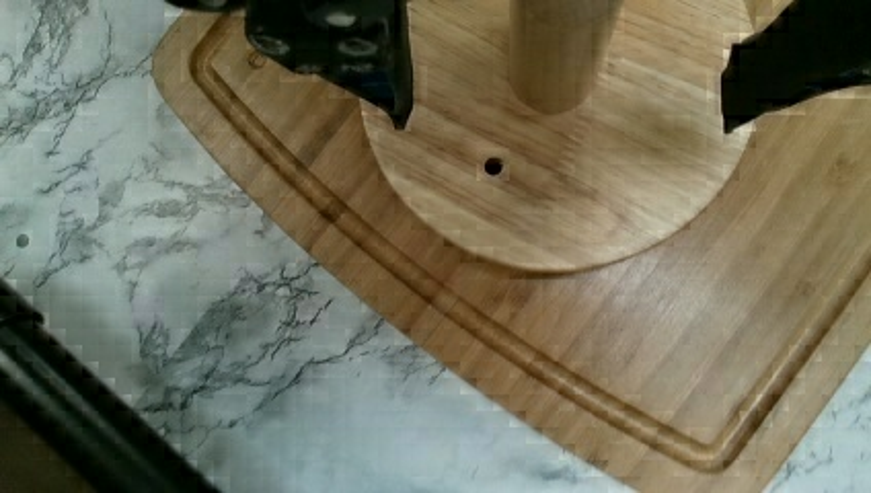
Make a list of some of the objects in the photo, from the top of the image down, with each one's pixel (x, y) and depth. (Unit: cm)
round wooden paper towel holder: [553, 136]; 22.4 cm
wooden cutting board: [699, 360]; 23.5 cm

